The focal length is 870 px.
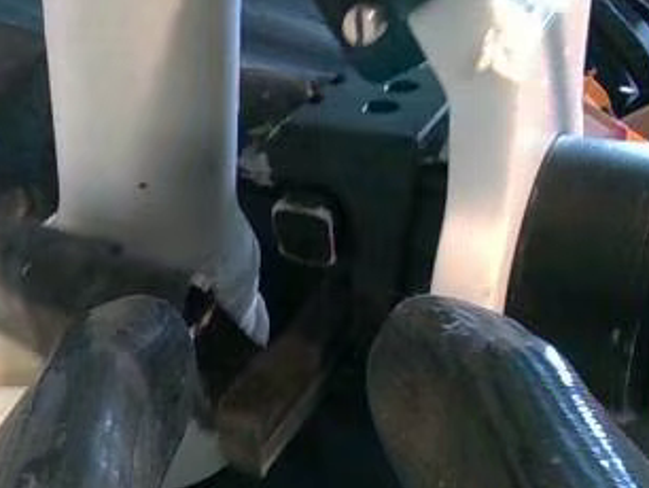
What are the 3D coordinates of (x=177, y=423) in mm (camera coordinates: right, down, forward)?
(-16, 20, 89)

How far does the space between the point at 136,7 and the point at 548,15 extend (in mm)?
62

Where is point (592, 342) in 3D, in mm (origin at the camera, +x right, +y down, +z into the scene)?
(37, 14, 122)

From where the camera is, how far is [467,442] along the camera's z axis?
75mm

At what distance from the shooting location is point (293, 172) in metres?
0.14

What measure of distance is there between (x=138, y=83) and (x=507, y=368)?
0.09 meters

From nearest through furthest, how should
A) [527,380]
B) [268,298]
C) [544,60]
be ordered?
[527,380]
[544,60]
[268,298]

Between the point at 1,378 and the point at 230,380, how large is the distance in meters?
0.05

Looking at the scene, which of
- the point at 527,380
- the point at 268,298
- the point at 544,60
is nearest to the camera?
the point at 527,380

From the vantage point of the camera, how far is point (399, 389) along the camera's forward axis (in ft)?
0.31

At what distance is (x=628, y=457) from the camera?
0.223 ft

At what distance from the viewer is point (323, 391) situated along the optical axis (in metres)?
0.14

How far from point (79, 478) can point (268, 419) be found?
7.5 centimetres

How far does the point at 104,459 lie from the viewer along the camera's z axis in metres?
0.06

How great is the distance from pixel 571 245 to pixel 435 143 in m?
0.02

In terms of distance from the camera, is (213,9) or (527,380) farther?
(213,9)

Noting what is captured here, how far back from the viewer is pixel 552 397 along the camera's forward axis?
0.07 m

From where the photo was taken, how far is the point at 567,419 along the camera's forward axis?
2.76 inches

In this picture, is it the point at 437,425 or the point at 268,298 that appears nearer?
the point at 437,425

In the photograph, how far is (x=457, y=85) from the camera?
112 millimetres

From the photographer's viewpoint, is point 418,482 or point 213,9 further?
point 213,9

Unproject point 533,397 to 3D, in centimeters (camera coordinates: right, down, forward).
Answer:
(1.7, 1.3, 7.2)
